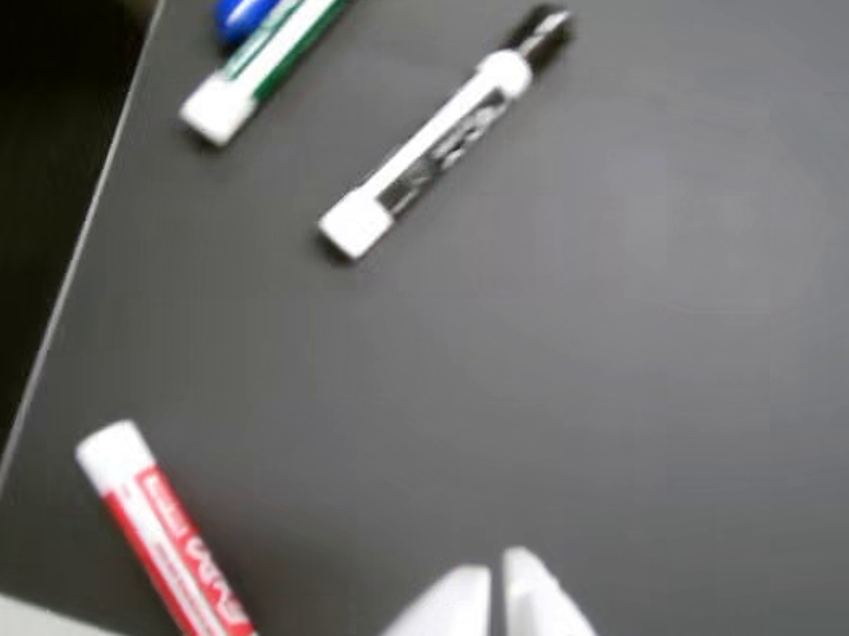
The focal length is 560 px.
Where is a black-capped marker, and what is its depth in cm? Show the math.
Position in the image: (365, 215)
Edges: (334, 245), (569, 10)
Apparent size = sqrt((569 - 334)**2 + (245 - 10)**2) = 332 px
Real size ~ 11.4 cm
Depth = focal length * real size / apparent size = 560 * 11.4 / 332 = 19.2 cm
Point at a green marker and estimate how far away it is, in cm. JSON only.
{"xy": [228, 96], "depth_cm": 19.0}
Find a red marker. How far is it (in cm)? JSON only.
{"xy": [117, 459], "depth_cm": 17.4}
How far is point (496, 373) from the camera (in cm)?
19.0
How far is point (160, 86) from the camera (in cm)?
20.7
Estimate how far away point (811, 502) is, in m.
0.183
